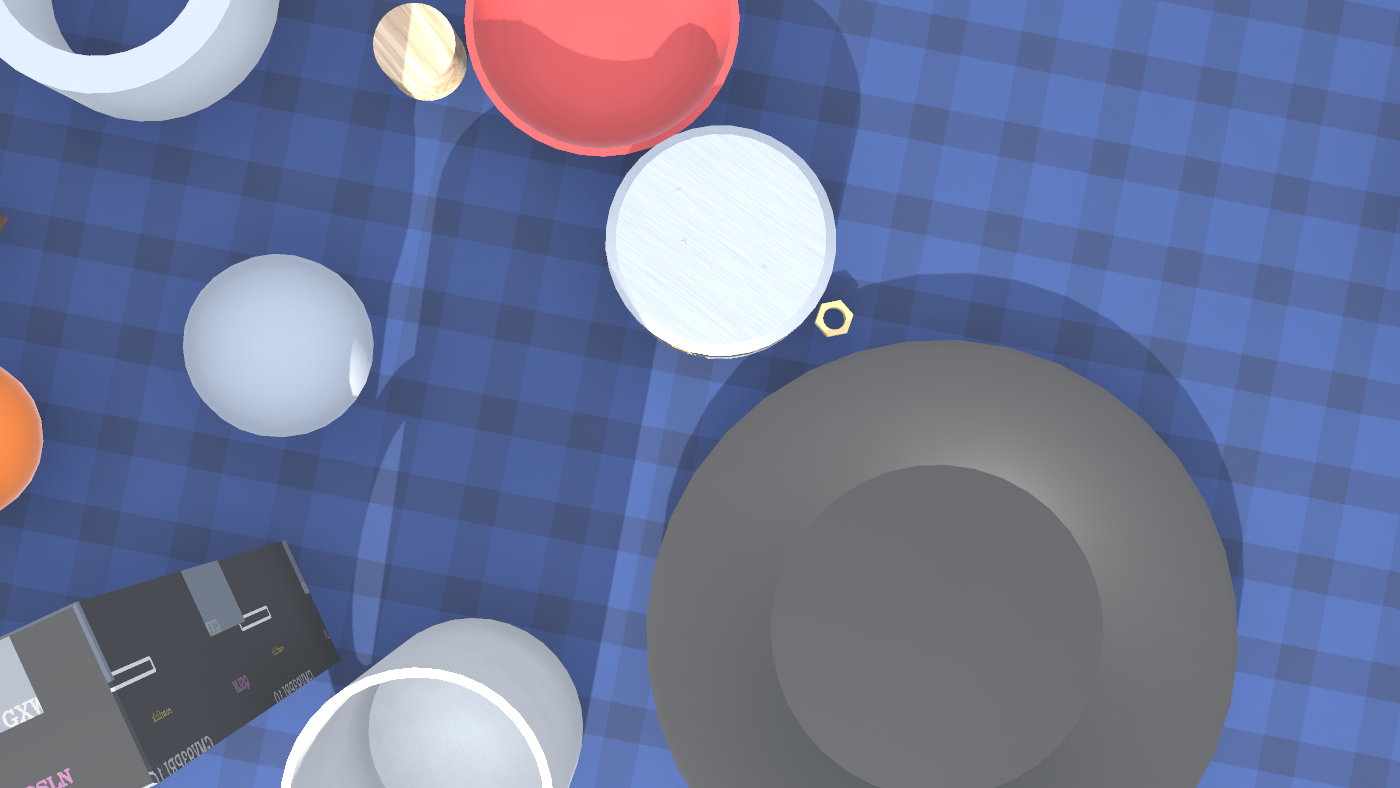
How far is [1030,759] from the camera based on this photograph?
1.798 feet

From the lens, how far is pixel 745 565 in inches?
21.43

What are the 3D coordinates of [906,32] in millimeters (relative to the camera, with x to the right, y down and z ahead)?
(81, -141, 557)

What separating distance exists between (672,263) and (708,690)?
0.162 meters

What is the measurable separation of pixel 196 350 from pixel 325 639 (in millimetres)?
124

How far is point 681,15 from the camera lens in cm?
55.2

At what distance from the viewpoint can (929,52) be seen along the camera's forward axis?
557 mm

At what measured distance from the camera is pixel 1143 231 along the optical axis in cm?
55.5

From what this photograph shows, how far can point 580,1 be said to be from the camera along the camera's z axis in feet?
1.815

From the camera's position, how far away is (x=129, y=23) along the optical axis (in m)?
0.557

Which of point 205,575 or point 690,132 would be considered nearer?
point 205,575

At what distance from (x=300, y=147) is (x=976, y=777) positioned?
35.8 centimetres

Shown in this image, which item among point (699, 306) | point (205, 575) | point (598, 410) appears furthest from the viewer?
point (598, 410)

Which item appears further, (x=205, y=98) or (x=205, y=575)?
(x=205, y=98)

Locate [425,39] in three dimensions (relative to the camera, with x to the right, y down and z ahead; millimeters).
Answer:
(-102, -132, 530)

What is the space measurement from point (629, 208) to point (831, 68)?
0.104 m

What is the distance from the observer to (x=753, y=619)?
547 mm
